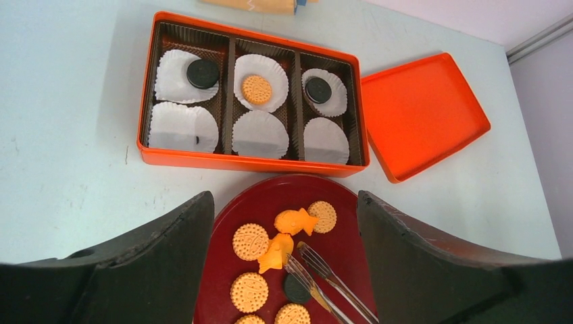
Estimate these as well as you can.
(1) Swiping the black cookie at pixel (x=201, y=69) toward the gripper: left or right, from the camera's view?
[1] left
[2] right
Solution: 2
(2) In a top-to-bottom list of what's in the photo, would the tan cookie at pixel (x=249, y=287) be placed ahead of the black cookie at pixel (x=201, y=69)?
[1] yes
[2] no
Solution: 2
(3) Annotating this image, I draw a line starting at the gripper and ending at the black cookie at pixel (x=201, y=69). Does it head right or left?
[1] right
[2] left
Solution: 2
